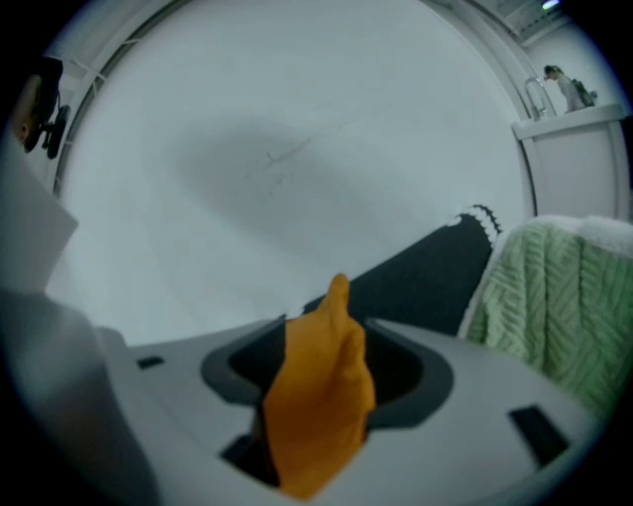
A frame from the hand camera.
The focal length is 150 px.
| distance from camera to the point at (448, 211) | 28.6 cm |
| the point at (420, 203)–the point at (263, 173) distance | 33.1 cm |
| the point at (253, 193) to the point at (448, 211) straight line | 43.3 cm |
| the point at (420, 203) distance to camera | 28.1 cm |
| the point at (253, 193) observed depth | 26.8 cm |
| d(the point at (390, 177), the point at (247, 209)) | 29.3 cm |
